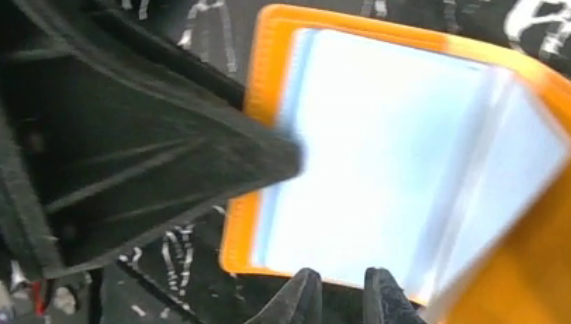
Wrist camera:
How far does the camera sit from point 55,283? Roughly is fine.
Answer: Around 45 cm.
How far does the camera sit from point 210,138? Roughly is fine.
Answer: Around 18 cm.
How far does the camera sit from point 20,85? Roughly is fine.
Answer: Around 15 cm.
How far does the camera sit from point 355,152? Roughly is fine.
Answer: Around 20 cm.
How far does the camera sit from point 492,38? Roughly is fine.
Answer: Around 20 cm.
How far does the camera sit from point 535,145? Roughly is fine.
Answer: Around 18 cm.
